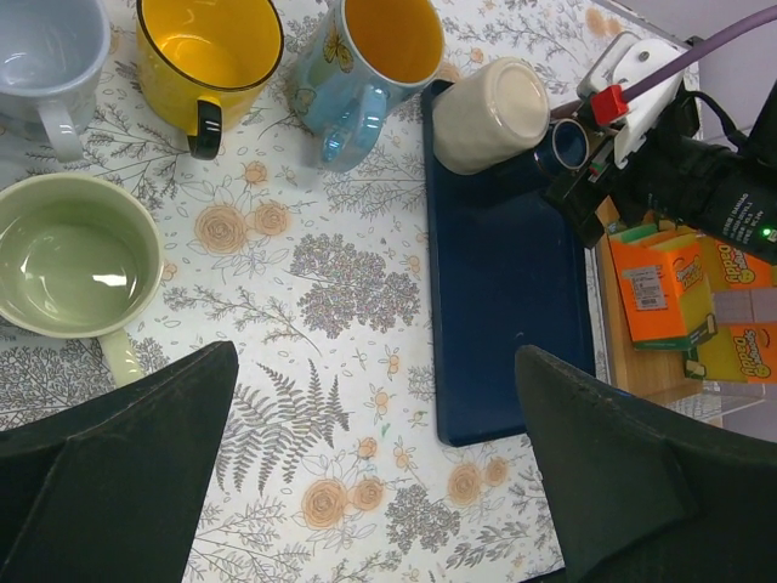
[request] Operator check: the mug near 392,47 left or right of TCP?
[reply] right
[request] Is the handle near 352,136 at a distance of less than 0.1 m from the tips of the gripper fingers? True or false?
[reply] False
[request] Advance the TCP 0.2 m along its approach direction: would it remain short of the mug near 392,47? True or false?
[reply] True
